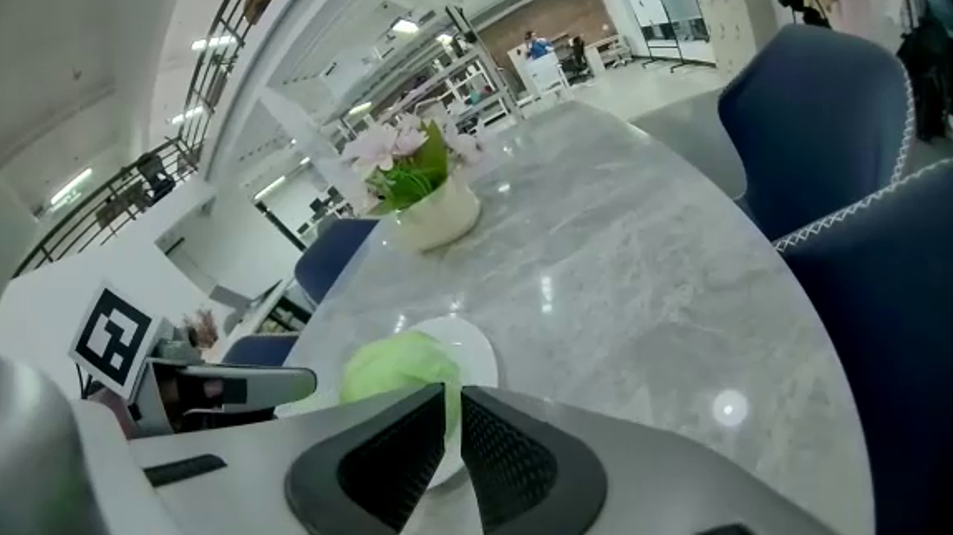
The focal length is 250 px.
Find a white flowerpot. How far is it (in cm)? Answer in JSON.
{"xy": [445, 214], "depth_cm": 32.8}
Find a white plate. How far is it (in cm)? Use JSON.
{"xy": [459, 338], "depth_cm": 22.1}
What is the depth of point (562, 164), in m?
0.344
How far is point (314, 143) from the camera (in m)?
2.495
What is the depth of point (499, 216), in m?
0.338
